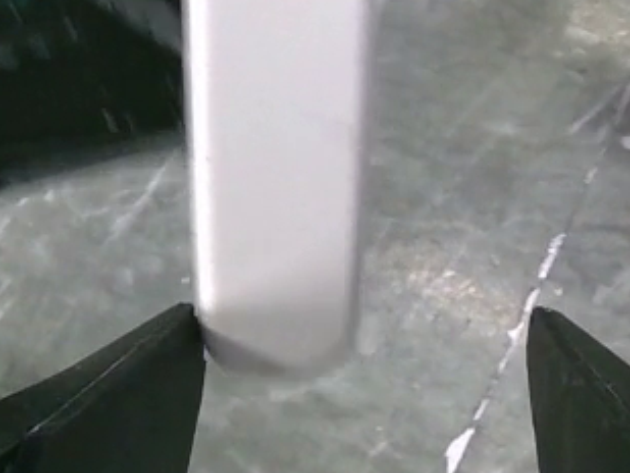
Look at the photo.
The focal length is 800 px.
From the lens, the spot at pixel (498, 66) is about 30.2 centimeters away.
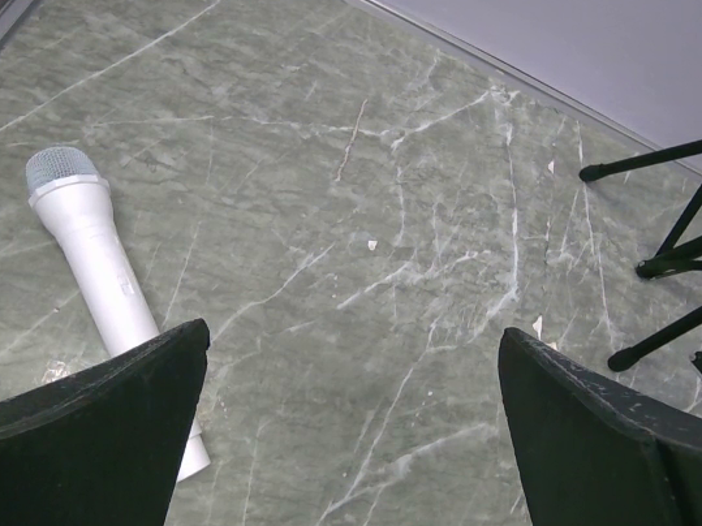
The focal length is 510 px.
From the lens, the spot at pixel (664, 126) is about 63.7 centimeters away.
